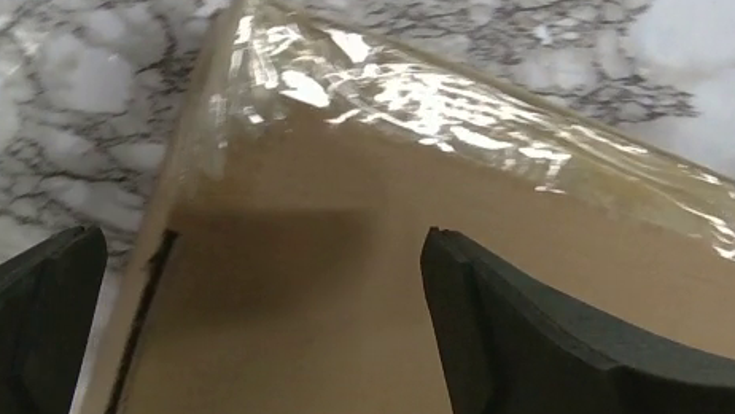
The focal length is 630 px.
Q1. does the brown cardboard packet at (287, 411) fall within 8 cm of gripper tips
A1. Yes

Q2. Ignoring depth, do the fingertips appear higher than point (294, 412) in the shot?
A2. Yes

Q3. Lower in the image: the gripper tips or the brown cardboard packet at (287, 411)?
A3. The brown cardboard packet at (287, 411)

